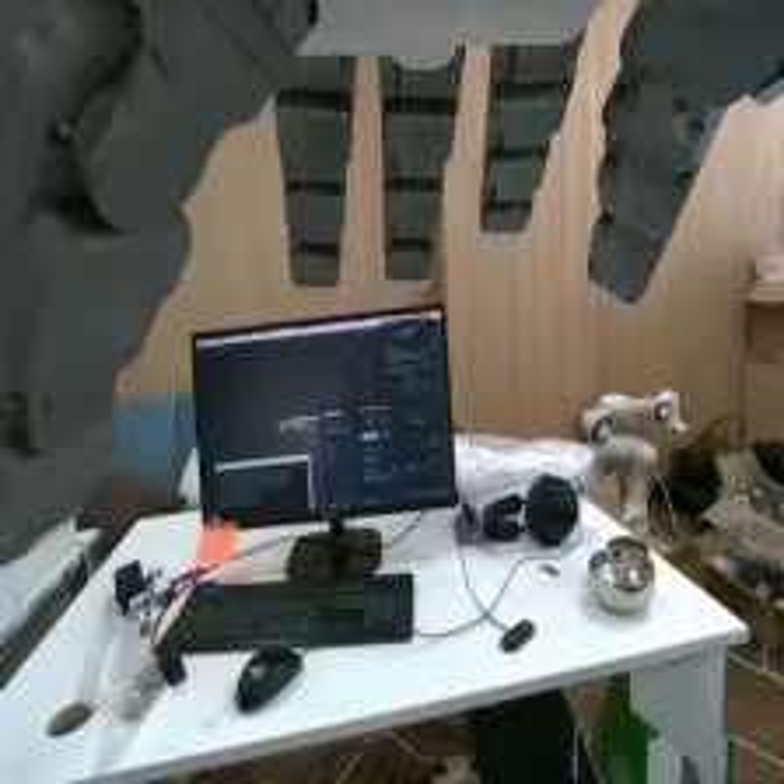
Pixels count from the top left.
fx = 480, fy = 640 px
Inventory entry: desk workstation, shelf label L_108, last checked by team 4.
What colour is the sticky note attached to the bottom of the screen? The sticky note is orange.
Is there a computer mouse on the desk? Yes, there is.
Set the gripper width for the round metal bowl seen at (621, 575): how wide is it? Tell me briefly. Somewhere near 10.1 cm.
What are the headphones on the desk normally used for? Listening to audio
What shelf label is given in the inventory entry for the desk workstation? The shelf label is L_108.
